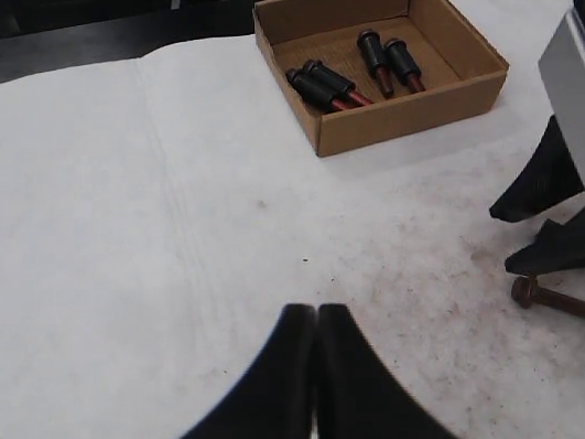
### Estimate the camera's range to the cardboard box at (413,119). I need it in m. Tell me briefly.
Estimated at 0.402 m.

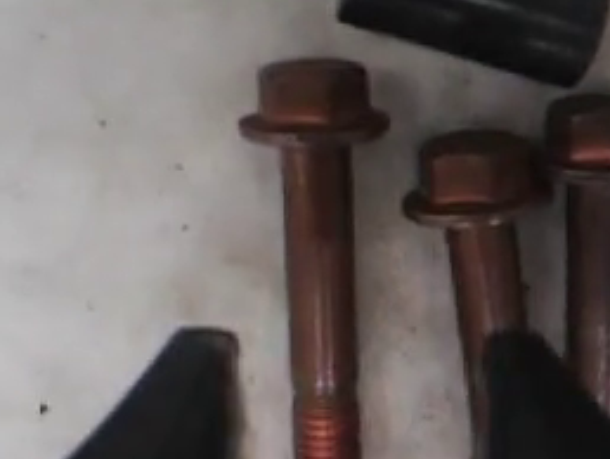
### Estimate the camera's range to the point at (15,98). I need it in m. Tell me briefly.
Estimated at 0.164 m.

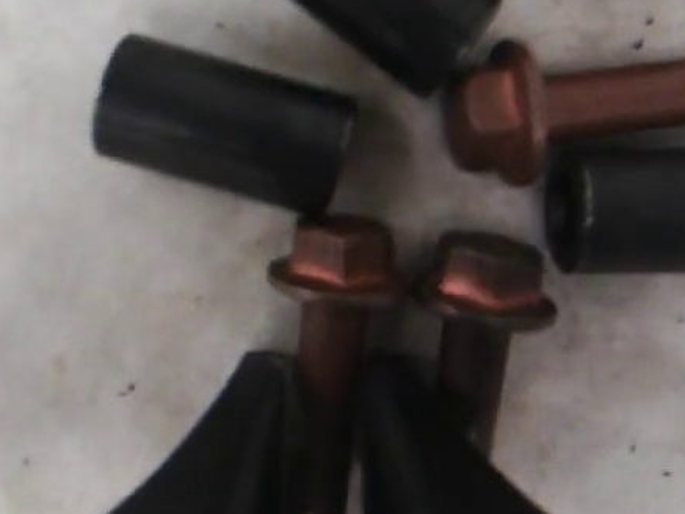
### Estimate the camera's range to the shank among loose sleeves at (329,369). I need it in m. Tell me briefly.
Estimated at 0.107 m.

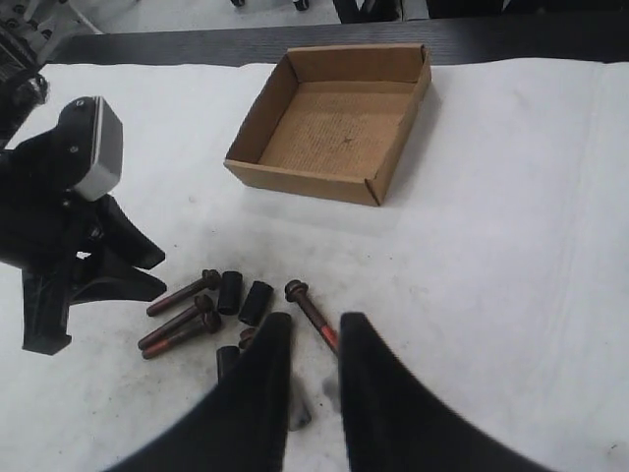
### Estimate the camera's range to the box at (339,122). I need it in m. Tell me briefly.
Estimated at 0.482 m.

